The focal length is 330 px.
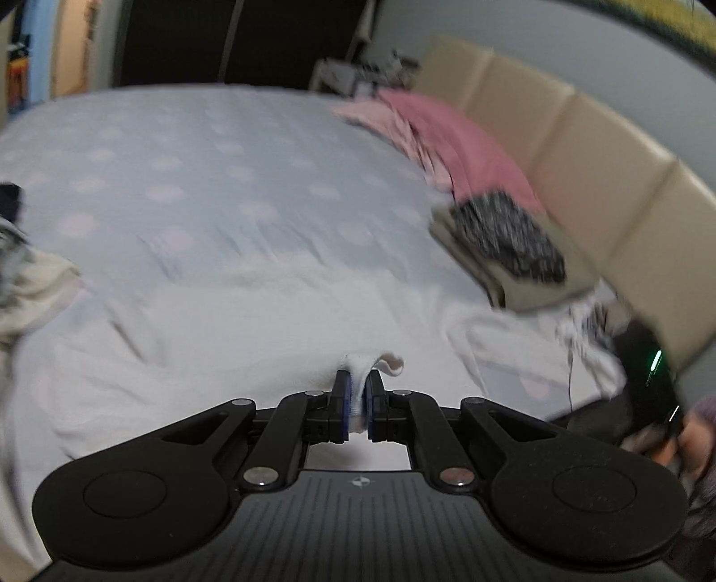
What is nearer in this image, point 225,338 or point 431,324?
point 225,338

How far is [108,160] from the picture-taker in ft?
1.708

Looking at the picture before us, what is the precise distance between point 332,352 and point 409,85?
172.9 centimetres

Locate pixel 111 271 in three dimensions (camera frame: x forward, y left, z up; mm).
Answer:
(348, 322, 41)

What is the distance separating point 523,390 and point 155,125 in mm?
1018

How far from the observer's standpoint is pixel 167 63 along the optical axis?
126.6 centimetres

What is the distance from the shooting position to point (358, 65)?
6.077ft

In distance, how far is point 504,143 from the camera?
3.772ft

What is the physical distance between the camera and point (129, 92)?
33.90 inches

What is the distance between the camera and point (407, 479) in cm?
6.1

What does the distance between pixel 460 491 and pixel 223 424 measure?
2.39 inches

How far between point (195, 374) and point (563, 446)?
32.4 cm

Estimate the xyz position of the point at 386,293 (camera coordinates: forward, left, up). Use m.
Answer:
(0.487, -0.036, 0.015)

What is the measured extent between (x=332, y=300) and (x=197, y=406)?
0.222 metres

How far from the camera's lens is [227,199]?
53.6 centimetres

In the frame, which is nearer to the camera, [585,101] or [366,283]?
[366,283]

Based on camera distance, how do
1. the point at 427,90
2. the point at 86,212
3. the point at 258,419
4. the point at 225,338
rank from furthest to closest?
the point at 427,90, the point at 86,212, the point at 225,338, the point at 258,419

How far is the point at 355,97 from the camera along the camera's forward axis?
1489 millimetres

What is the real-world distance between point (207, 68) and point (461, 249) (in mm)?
1817

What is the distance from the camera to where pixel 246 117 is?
2.839 ft

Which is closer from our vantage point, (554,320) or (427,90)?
(554,320)

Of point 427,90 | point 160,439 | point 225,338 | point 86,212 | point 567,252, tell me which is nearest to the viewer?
point 160,439

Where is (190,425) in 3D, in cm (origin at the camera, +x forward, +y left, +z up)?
(7.9, 4.6, -3.3)
